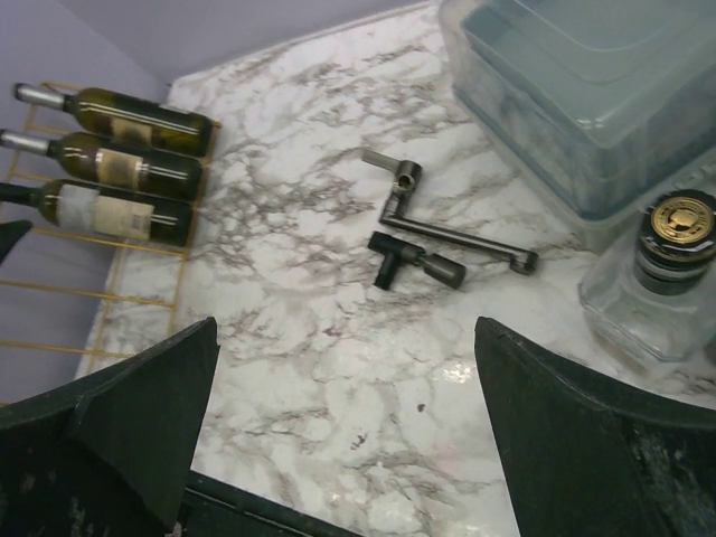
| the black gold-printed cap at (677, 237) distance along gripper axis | 1.2 inches. |
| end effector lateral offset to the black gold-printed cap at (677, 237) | 4.9 inches to the right. |
